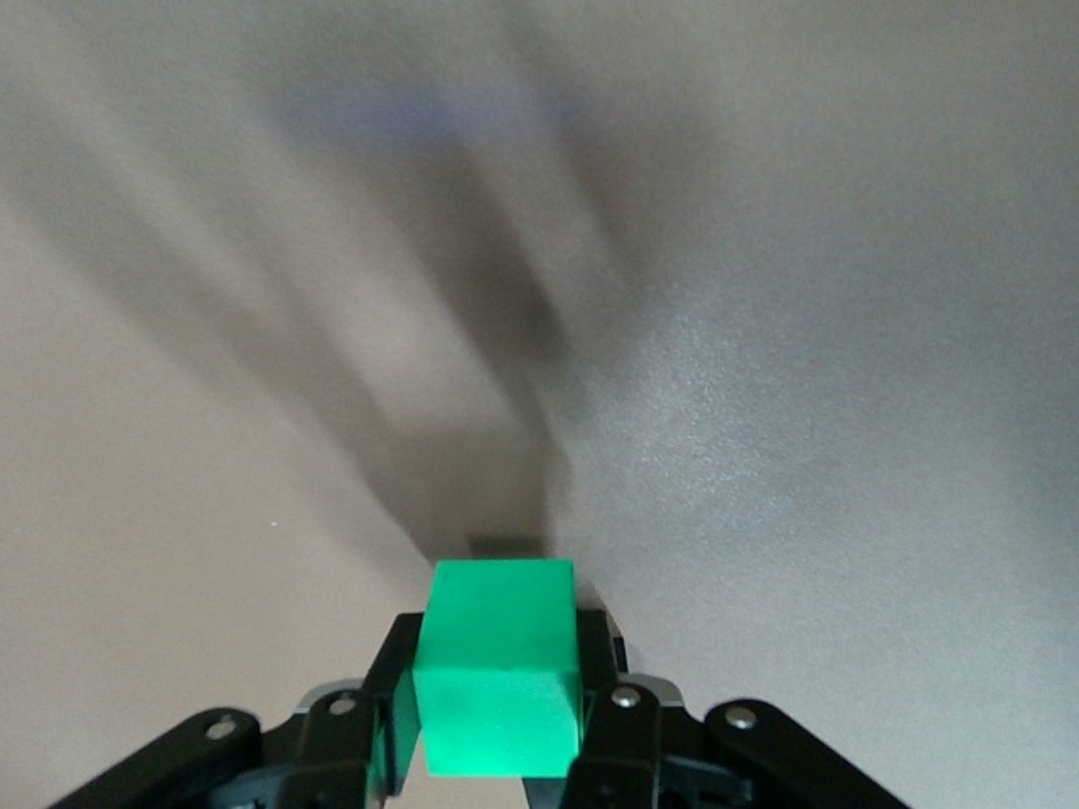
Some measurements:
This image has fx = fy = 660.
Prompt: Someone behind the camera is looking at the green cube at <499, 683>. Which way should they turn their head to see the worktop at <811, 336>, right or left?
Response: right

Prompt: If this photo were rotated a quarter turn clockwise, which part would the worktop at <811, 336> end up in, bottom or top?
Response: bottom

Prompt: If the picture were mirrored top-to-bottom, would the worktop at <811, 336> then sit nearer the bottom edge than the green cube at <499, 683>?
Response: yes

